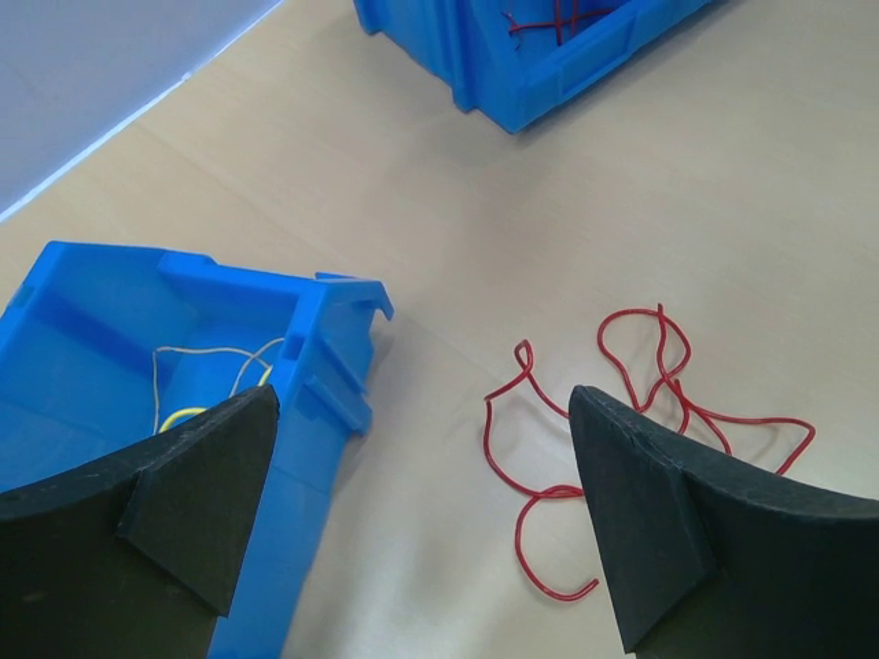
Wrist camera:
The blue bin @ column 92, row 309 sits 22.7 cm from the gripper's fingertips.
